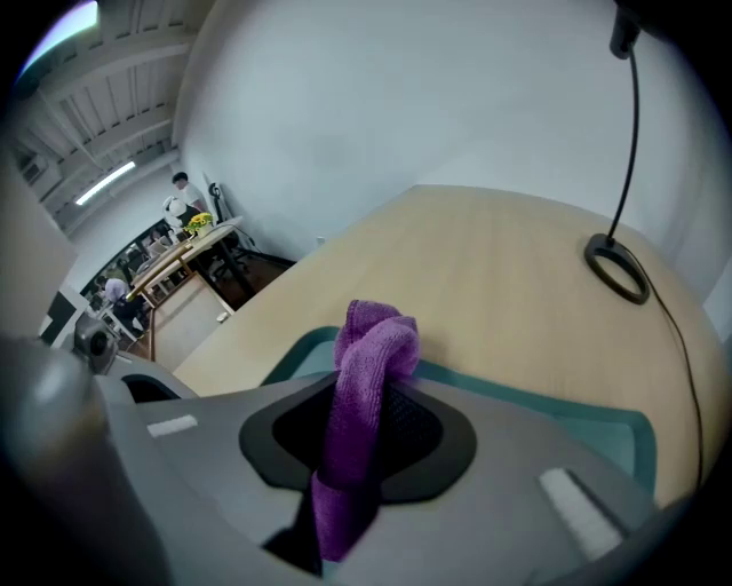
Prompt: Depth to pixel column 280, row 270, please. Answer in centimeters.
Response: 184.5 centimeters

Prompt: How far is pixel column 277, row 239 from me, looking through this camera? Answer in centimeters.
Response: 162.6 centimeters

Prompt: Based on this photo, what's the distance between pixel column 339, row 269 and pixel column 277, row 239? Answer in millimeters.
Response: 1697 millimeters

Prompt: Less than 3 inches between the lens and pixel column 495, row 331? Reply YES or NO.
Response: NO

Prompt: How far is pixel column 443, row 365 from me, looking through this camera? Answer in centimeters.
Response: 12.1 centimeters

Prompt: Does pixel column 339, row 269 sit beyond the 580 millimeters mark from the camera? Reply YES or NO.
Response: NO

